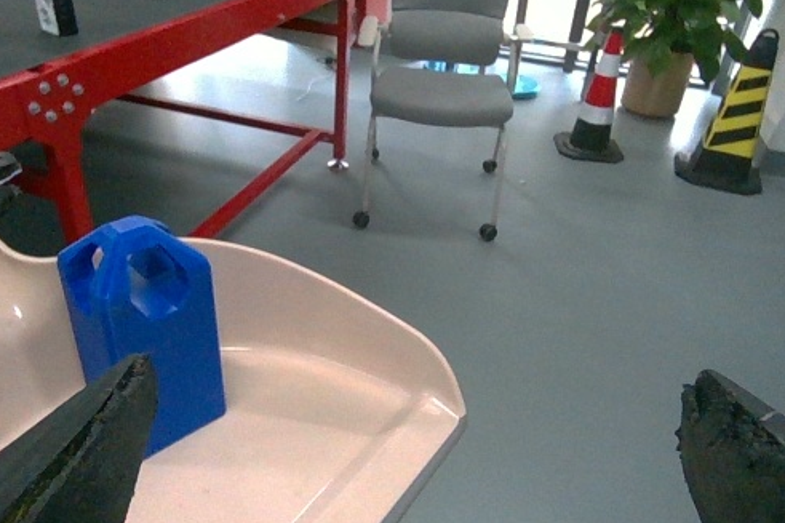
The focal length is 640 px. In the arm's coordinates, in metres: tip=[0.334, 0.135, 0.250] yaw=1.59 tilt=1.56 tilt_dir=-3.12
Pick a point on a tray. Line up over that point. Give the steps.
Tray: pixel (320, 432)
Spot straight below the gripper: below the image
Offset right in the image ≈ -0.026 m
Offset up in the image ≈ 0.119 m
Image right, in the arm's axes = (cos(yaw), sin(yaw)) = (cos(1.59), sin(1.59)) = (-0.019, 1.000)
Image up, in the arm's axes = (-sin(yaw), cos(yaw)) = (-1.000, -0.019)
Move = offset right * image right + offset up * image up = -0.026 * (-0.019, 1.000) + 0.119 * (-1.000, -0.019) = (-0.119, -0.028) m
Target = tip + move = (0.334, 0.135) + (-0.119, -0.028) = (0.215, 0.107) m
Length of the move = sqrt((-0.119)^2 + (-0.028)^2) = 0.122 m
Already lined up (within 0.02 m)? 0.122 >= 0.02, so no
